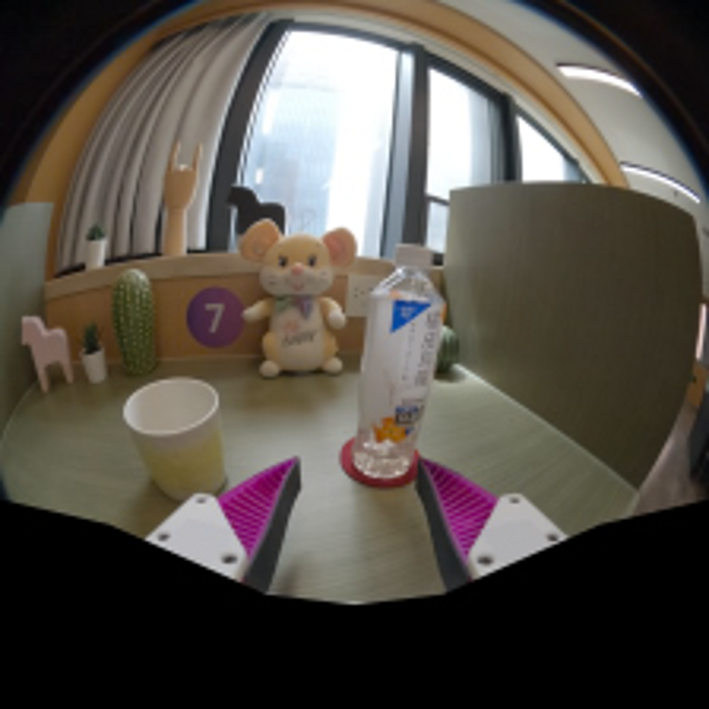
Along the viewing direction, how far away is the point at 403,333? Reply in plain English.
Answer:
In camera coordinates, the point at 403,333 has a depth of 208 mm.
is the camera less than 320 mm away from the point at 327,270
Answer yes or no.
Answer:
No
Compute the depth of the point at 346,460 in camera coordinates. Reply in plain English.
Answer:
From the viewpoint of this photo, the point at 346,460 is 279 mm away.
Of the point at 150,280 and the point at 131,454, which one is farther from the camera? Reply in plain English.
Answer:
Between the point at 131,454 and the point at 150,280, the greater distance from the camera belongs to the point at 150,280.
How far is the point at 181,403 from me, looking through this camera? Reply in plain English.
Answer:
Looking through the camera, the point at 181,403 is about 231 mm away.
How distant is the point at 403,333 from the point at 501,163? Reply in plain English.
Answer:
Between the point at 501,163 and the point at 403,333, the distance is 1645 mm.
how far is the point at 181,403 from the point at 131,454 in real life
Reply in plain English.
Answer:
Going straight from the point at 131,454 to the point at 181,403 covers 110 mm.
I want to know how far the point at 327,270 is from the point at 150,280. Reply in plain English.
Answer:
Taking depth into account, the point at 327,270 and the point at 150,280 are 343 mm apart.
